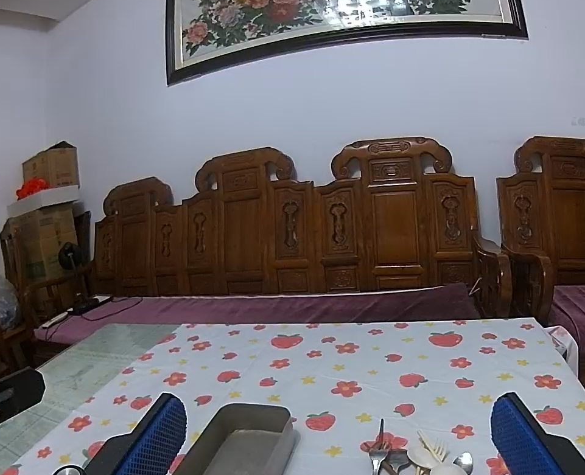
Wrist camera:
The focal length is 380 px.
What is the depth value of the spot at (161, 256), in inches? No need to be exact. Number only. 76
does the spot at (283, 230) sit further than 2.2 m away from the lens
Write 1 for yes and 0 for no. 0
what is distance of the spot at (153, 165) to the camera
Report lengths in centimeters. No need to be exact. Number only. 198
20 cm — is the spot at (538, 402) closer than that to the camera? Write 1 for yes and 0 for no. 0
